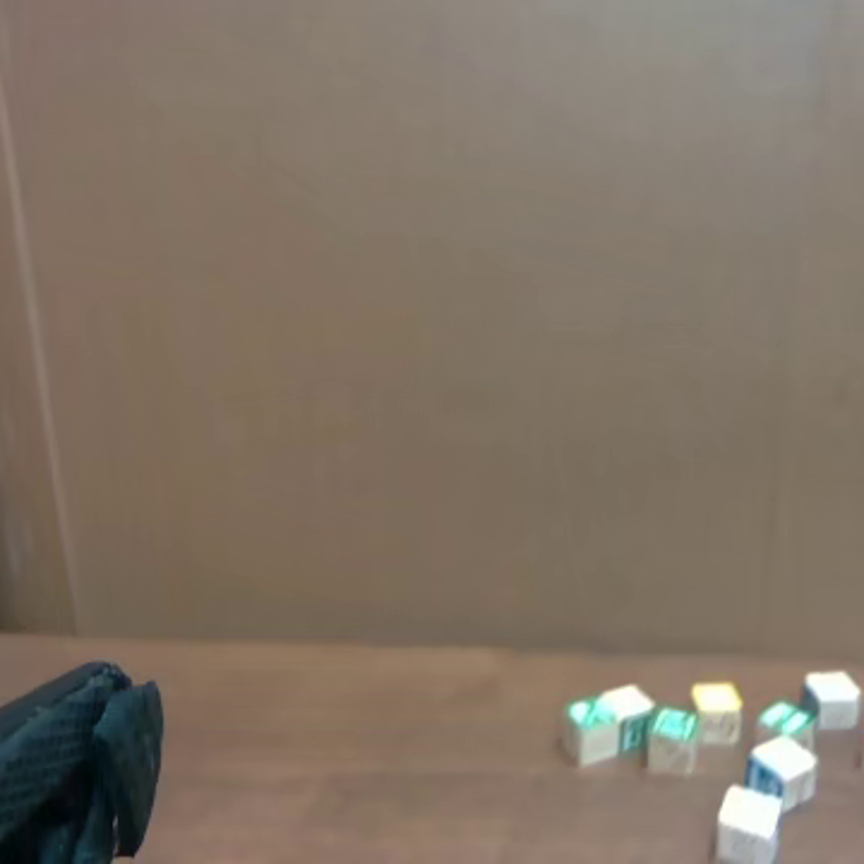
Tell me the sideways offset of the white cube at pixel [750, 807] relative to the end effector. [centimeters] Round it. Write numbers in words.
Right fourteen centimetres.

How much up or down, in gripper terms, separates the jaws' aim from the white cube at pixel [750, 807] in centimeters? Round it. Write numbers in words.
Down thirty-two centimetres.

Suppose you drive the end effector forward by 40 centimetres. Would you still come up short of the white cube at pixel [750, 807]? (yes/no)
No.

